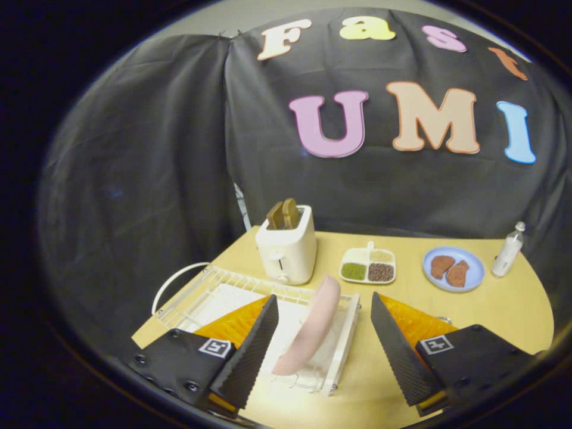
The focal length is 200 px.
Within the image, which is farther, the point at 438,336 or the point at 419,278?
the point at 419,278

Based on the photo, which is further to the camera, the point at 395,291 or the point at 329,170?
the point at 329,170

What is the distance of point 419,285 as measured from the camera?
0.395 m

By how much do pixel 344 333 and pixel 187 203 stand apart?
0.826 metres

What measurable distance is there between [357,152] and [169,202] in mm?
812

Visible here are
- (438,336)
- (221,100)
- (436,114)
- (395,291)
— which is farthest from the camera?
(221,100)

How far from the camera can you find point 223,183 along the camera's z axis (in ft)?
3.087

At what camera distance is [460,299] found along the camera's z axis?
289 mm

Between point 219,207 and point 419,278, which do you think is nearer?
point 419,278

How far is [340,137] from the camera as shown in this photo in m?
0.700

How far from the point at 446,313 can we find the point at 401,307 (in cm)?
38.2

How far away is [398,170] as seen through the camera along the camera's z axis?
0.634 m

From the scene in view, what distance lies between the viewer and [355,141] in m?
0.677

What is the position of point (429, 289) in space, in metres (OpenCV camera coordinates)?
(0.360, 0.226, 0.365)

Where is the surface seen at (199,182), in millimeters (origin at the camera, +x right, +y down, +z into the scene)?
(-413, -170, 843)

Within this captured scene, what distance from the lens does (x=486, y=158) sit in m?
0.402

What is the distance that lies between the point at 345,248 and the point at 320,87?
2.462 feet

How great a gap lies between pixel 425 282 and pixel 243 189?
905 millimetres

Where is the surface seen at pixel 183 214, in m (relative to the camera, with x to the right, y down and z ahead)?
(-0.468, -0.004, 0.800)

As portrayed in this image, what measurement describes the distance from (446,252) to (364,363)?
1.505ft

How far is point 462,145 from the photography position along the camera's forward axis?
1.481ft

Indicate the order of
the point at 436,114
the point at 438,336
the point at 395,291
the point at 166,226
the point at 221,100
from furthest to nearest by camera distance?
the point at 221,100 → the point at 166,226 → the point at 436,114 → the point at 395,291 → the point at 438,336

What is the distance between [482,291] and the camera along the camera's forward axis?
0.270m
